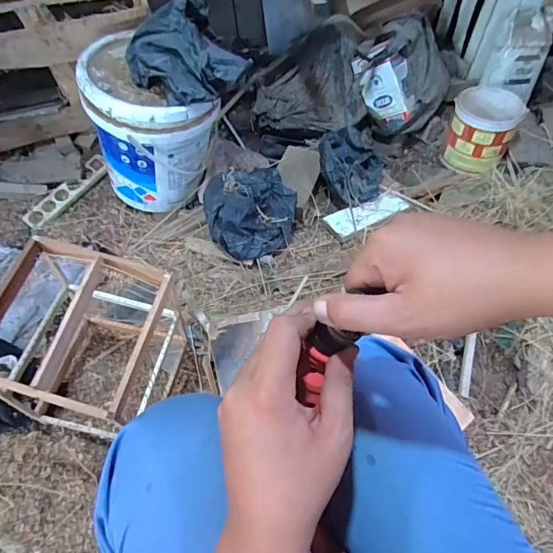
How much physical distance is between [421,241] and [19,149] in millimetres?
1405

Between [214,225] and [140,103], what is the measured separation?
0.306 meters

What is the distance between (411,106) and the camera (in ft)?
4.131

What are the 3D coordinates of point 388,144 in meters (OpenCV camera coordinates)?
(0.345, -0.405, 1.313)

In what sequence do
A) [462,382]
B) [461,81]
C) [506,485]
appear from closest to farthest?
[506,485] → [462,382] → [461,81]

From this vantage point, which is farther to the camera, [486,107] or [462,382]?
[486,107]

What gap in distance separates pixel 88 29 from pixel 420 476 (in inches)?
44.67

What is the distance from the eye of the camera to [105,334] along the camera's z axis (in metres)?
0.949

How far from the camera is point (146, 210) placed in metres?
1.158

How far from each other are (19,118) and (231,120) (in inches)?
24.06

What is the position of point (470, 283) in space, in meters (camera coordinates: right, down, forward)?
(0.107, 0.004, 0.237)

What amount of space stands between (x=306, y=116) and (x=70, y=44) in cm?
65.2

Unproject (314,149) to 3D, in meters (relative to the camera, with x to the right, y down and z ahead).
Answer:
(0.113, -0.371, 1.253)

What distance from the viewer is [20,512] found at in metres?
0.740

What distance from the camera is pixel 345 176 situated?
1164mm

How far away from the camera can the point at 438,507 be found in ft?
1.081

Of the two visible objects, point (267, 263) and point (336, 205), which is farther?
point (336, 205)

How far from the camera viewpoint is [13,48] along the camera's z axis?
39.24 inches

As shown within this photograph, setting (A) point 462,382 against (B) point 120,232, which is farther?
(B) point 120,232

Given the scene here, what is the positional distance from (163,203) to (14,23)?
19.95 inches

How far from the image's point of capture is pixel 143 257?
108.5 cm

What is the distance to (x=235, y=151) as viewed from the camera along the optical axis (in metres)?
1.192

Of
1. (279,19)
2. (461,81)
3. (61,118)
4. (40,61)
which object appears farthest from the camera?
(279,19)
